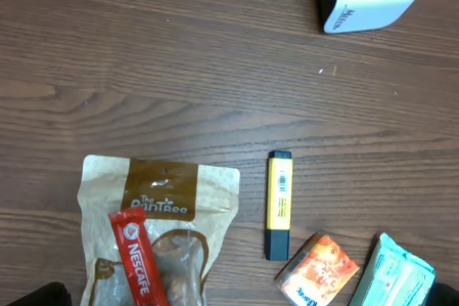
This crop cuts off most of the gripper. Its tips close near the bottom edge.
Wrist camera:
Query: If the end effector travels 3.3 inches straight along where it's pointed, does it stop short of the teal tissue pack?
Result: Yep
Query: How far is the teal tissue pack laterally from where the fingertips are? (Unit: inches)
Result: right: 6.7
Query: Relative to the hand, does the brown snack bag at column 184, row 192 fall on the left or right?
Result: left
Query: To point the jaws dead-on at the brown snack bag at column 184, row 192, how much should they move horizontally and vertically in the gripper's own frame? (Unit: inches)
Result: left: 2.3 and down: 3.2
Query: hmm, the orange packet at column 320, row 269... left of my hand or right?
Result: right
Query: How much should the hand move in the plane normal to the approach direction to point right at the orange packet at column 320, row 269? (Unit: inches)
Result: right: 3.2 and down: 6.3
